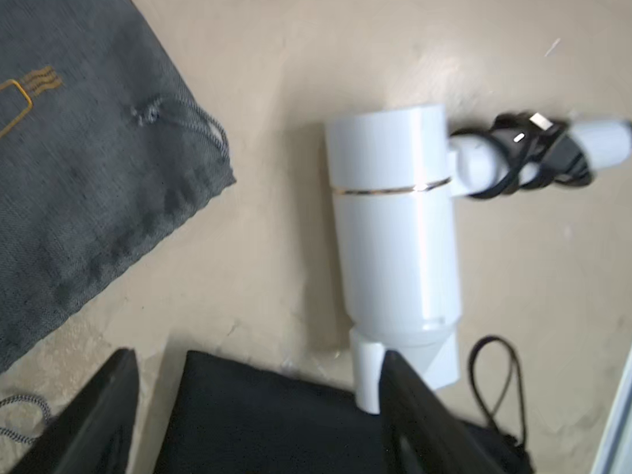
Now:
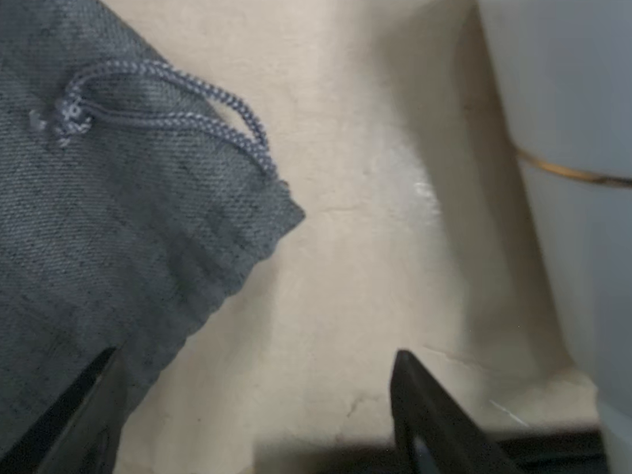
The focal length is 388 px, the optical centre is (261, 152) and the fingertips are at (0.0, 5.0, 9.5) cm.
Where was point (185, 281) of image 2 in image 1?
[172, 203]
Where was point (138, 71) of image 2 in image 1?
[186, 103]
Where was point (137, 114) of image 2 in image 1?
[180, 119]
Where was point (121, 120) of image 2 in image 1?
[172, 119]
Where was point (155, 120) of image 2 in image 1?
[187, 124]
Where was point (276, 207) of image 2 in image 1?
[225, 172]
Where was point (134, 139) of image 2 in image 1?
[174, 129]
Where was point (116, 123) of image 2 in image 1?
[169, 120]
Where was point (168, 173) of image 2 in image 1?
[185, 147]
